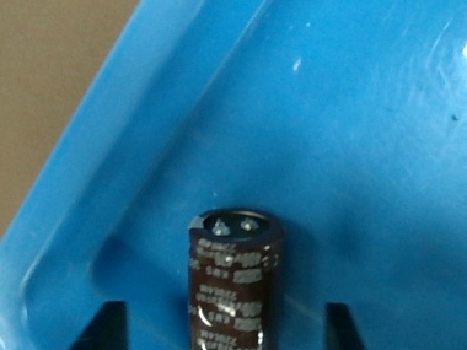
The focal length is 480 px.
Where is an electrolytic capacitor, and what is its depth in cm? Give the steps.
Pixel: (232, 316)
Edge pixels: (188, 309), (276, 313)
Size in the image = √((276 - 188)² + (313 - 309)²) = 88 px
Physical size ≈ 2.7 cm
Distance from the camera = focal length · physical size / size in the image = 480 · 2.7 / 88 = 14.7 cm
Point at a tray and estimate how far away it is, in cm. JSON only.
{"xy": [447, 168], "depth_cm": 14.9}
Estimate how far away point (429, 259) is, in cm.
15.8
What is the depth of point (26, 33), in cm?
15.7
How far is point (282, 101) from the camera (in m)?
0.149
